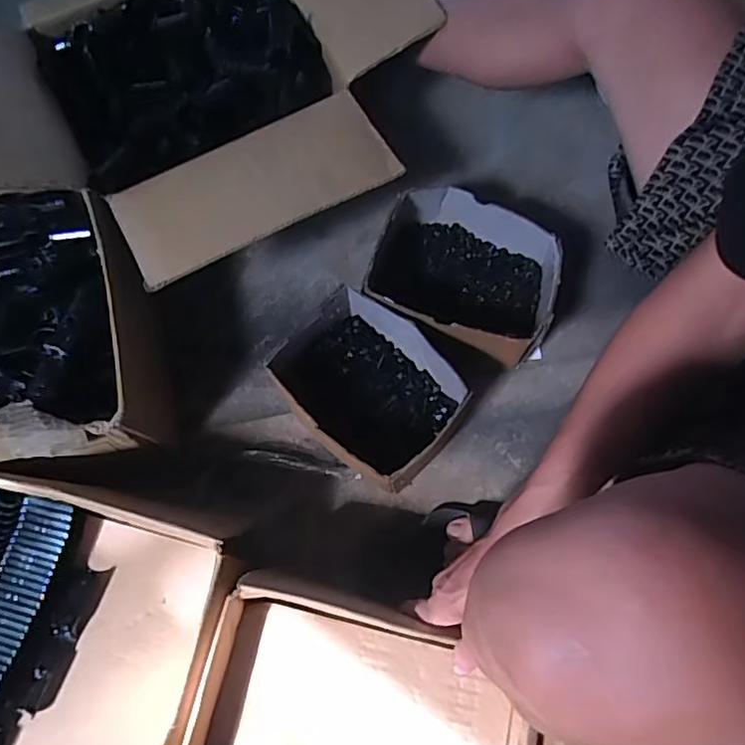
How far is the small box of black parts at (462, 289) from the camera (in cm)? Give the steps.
Endpoints: (385, 224), (554, 311)
Real size ≈ 22.7 cm
Apparent size = √((554 − 385)² + (311 − 224)²) = 190 px
Focal length ≈ 600 px
Distance = focal length × real size ÷ apparent size = 600 × 22.7 ÷ 190 = 71.7 cm
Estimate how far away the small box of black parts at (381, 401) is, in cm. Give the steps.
Endpoints: (307, 325), (436, 452)
Real size ≈ 20.6 cm
Apparent size = √((436 − 307)² + (452 − 325)²) = 181 px
Distance = focal length × real size ÷ apparent size = 600 × 20.6 ÷ 181 = 68.3 cm
